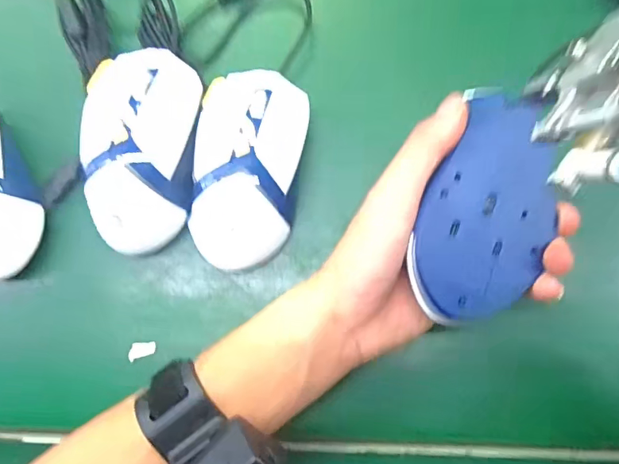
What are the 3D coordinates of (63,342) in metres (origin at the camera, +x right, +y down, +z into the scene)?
(-0.164, 0.074, 0.316)

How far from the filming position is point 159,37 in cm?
34.2

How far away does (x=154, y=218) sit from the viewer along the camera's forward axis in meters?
0.297

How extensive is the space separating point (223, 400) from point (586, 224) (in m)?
0.273

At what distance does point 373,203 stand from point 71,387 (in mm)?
236

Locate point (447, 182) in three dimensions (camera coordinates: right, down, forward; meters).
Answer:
(0.067, -0.024, 0.239)

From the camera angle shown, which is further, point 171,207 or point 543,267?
point 171,207

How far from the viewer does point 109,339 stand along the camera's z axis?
1.019 feet

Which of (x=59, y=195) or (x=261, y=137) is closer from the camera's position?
(x=261, y=137)

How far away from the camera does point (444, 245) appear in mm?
237

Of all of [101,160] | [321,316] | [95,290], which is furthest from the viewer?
[95,290]

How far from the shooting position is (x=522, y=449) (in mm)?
275

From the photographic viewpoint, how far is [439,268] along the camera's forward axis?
23.5cm

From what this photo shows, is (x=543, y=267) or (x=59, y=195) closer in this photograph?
(x=543, y=267)

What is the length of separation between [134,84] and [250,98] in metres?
0.070

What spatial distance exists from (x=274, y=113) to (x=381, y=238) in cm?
11.1

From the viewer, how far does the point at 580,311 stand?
1.058 ft

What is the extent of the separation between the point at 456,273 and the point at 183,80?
198 millimetres

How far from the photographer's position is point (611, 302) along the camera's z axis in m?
0.319

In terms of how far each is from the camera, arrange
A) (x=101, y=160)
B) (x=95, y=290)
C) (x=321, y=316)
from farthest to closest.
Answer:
(x=95, y=290)
(x=101, y=160)
(x=321, y=316)

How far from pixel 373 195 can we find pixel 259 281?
10.6cm

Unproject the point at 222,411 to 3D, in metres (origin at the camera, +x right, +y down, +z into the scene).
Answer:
(-0.044, 0.091, 0.238)

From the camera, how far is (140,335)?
307 mm
